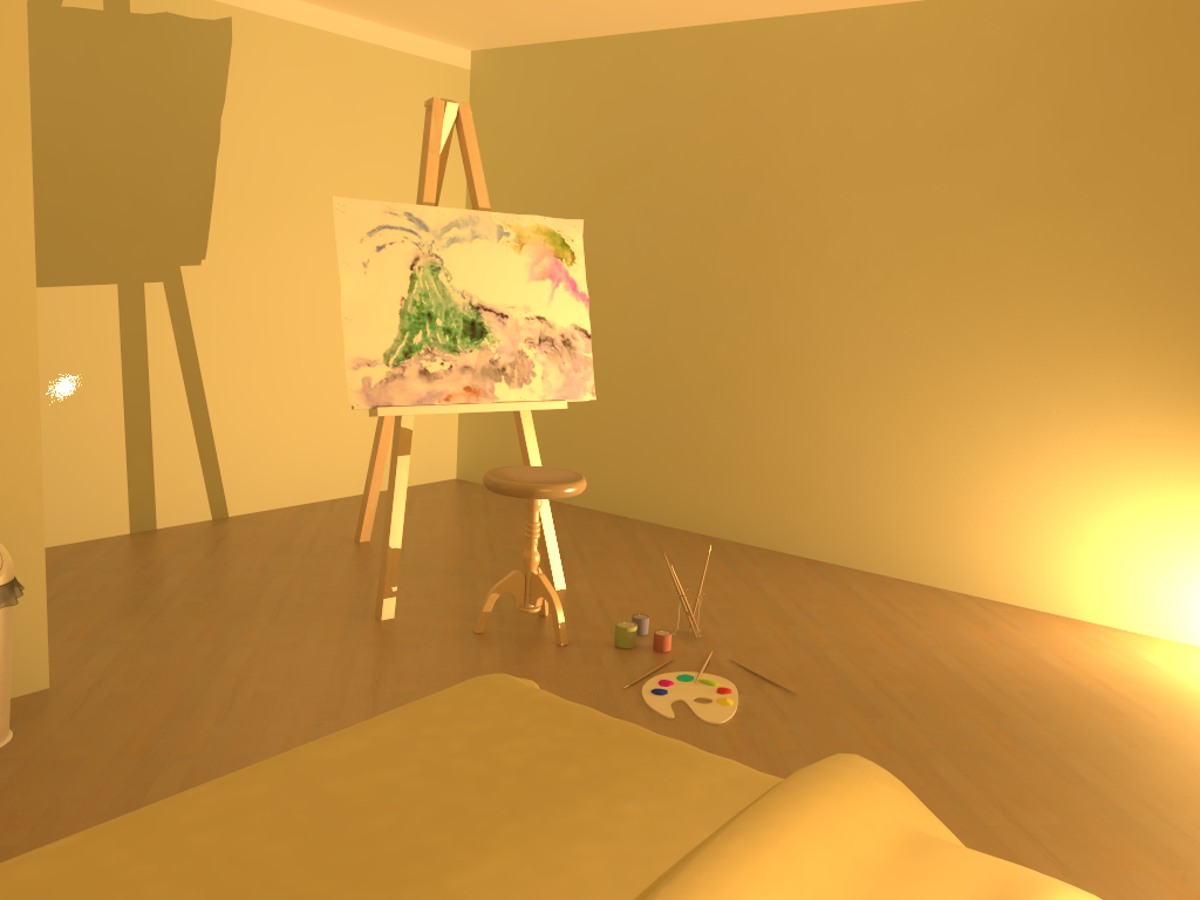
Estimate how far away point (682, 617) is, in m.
3.58
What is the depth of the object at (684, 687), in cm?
312.1
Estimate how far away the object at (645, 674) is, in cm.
327.3
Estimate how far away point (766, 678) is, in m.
3.30
